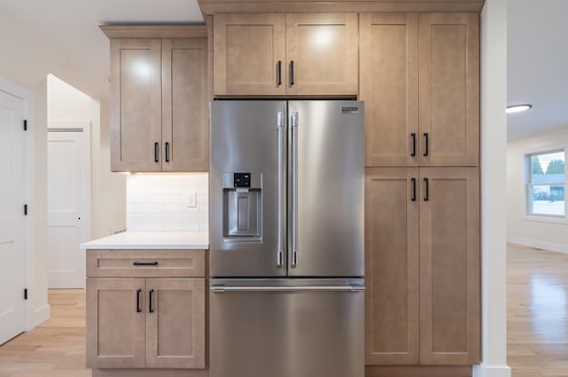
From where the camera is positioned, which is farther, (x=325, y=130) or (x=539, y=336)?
(x=539, y=336)

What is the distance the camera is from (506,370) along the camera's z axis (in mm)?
2368

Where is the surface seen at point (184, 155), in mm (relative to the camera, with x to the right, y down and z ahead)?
(-751, -248, 2747)

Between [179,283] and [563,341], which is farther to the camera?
[563,341]

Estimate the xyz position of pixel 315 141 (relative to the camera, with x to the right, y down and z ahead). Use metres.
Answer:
(0.19, -0.29, 2.24)

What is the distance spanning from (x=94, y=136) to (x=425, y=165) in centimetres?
401

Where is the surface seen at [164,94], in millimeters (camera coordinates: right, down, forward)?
(-895, -700, 2722)

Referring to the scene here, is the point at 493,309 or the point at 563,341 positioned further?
the point at 563,341

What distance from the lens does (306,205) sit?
2234 millimetres

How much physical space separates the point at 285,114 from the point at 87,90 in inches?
124

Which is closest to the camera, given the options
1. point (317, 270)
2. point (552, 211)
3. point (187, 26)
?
point (317, 270)

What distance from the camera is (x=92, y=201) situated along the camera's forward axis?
15.0 ft

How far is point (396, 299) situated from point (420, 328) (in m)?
0.25

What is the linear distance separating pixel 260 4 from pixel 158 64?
0.90 metres

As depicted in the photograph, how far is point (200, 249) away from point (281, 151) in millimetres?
835

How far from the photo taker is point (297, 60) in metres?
2.40

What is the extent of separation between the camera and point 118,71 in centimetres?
270

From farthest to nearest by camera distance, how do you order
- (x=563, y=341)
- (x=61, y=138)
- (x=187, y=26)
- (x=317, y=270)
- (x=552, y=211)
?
1. (x=552, y=211)
2. (x=61, y=138)
3. (x=563, y=341)
4. (x=187, y=26)
5. (x=317, y=270)

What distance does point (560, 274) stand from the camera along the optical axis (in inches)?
225

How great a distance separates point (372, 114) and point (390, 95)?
0.56 ft

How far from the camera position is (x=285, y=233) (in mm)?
2221

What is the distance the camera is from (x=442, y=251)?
2.43 m

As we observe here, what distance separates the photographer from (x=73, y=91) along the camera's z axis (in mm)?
4579
